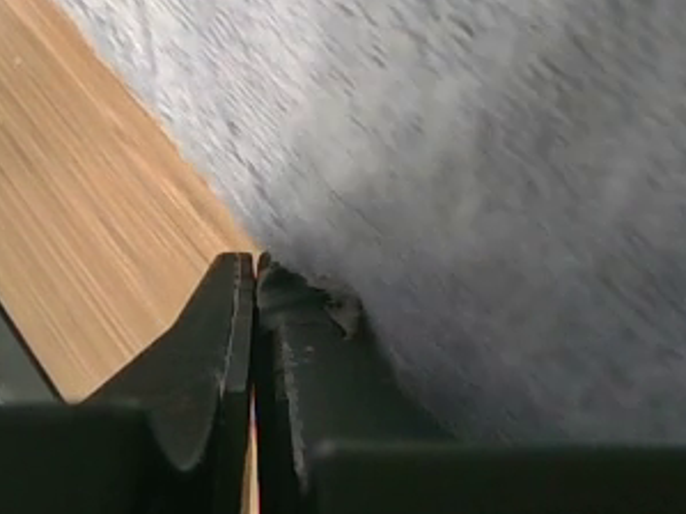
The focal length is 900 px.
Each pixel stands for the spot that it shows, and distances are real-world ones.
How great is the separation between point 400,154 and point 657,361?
3.7 cm

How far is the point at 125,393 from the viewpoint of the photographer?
0.285 feet

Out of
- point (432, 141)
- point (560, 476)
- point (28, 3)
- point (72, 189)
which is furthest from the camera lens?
point (72, 189)

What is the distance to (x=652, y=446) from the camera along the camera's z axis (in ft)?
0.12

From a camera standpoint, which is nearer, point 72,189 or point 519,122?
point 519,122

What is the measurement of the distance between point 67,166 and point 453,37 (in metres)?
0.15

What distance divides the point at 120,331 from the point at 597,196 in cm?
18.9

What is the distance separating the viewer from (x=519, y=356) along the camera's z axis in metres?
0.11

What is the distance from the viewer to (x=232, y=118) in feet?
0.45

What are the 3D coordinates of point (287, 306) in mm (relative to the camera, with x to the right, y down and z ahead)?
(-7, 6, 117)

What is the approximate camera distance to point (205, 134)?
0.477 feet

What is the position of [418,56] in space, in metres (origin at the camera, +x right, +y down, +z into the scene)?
(0.008, -0.022, 0.099)

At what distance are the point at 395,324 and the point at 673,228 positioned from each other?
4.8 centimetres

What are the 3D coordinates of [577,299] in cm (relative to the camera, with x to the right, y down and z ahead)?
(2.4, 0.4, 9.7)

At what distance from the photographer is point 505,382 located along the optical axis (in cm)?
11.1

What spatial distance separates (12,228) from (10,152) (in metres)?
0.05

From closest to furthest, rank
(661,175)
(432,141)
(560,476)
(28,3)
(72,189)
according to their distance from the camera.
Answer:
(560,476), (661,175), (432,141), (28,3), (72,189)

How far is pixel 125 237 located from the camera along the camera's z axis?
0.693ft

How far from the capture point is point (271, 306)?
0.385 ft

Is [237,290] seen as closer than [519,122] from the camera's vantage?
No

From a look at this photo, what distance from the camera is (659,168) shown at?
0.08 meters

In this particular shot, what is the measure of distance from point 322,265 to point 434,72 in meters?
0.04

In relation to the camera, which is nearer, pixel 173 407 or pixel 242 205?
pixel 173 407
